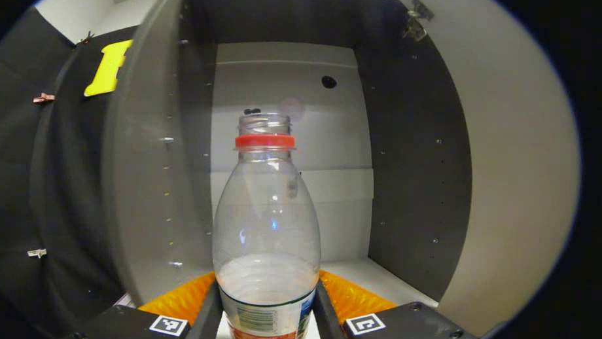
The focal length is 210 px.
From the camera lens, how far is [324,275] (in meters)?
0.128

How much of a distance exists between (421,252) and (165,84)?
461mm

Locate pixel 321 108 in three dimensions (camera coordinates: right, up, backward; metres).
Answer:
(0.052, 0.160, -0.472)

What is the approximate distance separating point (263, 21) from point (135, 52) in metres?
0.359

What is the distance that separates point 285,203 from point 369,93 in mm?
474

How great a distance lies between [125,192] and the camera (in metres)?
0.124

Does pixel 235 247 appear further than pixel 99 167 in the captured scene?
No

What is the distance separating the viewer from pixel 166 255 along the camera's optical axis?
0.590 ft

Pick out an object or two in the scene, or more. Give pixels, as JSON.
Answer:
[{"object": "clear plastic bottle", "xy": [267, 241]}]

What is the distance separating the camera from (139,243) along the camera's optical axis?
0.435ft

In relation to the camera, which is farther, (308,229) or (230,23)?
(230,23)

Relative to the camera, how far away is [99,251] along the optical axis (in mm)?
413

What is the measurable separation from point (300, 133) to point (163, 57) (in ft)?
1.068

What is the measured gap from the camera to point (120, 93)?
0.112 meters

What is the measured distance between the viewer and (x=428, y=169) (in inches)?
11.53

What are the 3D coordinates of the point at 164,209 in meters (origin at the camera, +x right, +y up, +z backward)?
(-0.150, -0.051, -0.193)

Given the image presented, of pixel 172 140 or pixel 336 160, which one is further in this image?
pixel 336 160

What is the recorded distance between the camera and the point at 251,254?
3.49 inches
